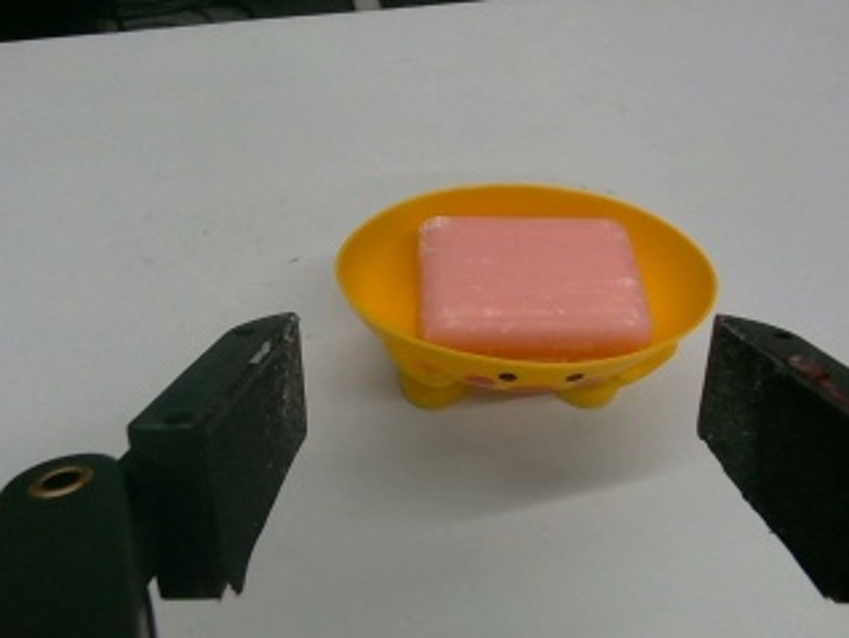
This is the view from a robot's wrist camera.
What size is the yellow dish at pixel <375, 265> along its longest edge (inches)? 4.8 inches.
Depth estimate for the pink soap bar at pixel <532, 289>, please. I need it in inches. 7.4 inches.
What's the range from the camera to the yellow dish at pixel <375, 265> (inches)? 8.0 inches.
